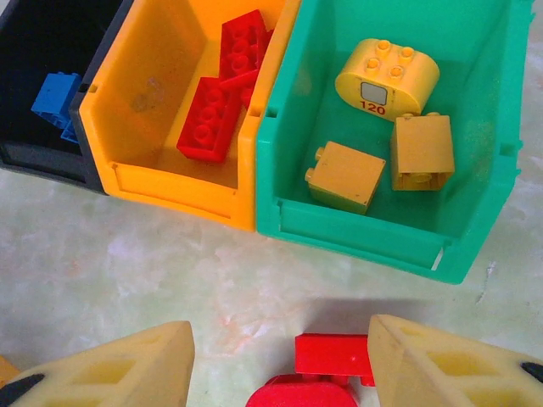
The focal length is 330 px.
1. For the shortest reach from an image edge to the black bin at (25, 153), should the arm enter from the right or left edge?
Left
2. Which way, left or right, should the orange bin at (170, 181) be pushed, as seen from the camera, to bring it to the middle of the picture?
Right
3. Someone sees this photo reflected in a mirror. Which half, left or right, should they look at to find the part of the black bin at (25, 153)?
Right
